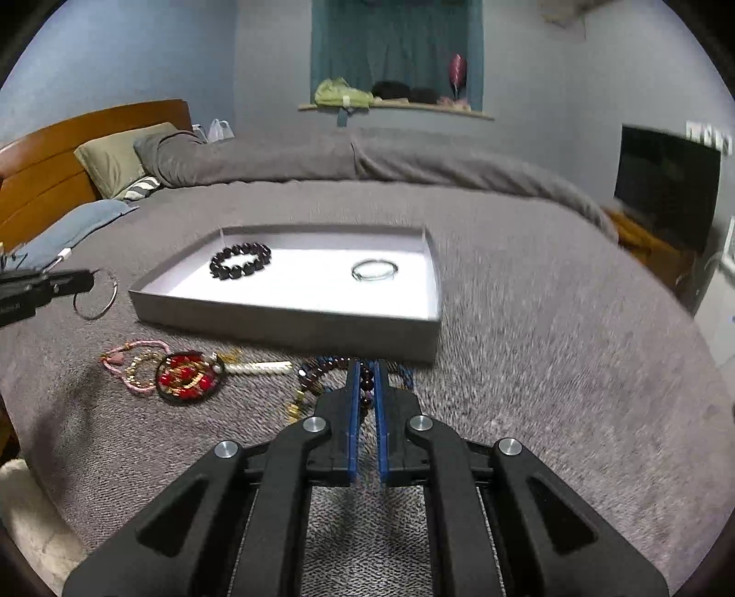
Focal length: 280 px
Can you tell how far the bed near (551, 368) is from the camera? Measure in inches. Roughly 7.1 inches.
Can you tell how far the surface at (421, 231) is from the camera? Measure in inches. Roughly 13.1 inches.
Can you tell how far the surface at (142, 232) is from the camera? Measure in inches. Roughly 20.4 inches.
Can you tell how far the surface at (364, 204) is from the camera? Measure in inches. Roughly 21.7 inches.
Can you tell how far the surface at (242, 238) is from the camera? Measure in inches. Roughly 14.6 inches.
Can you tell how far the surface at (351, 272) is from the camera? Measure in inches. Roughly 12.0 inches.
